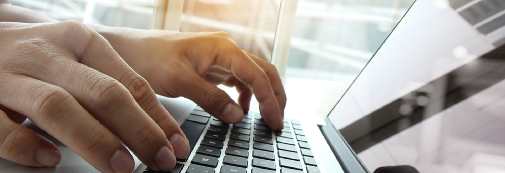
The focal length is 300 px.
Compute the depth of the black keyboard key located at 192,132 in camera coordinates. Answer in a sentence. In this image, the depth of the black keyboard key located at 192,132 is roughly 232 mm.
